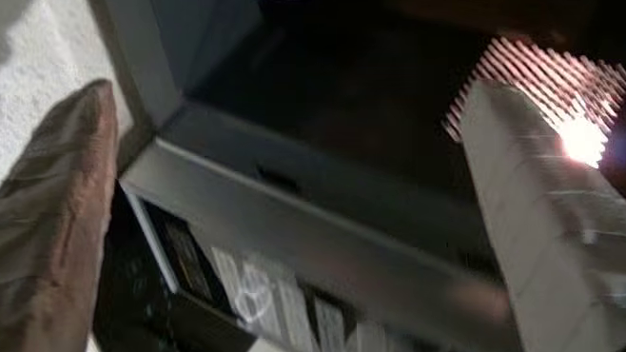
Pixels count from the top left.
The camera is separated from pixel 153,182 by 31.1 centimeters.
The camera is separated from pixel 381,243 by 27.6 centimeters.
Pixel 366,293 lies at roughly 27.2 centimeters from the camera.
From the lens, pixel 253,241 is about 28.9 centimeters away.
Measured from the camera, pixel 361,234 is 27.9 centimeters away.
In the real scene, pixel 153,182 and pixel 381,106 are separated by 12.1 centimeters, point to point.
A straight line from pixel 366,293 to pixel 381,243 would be 2.2 centimeters long.
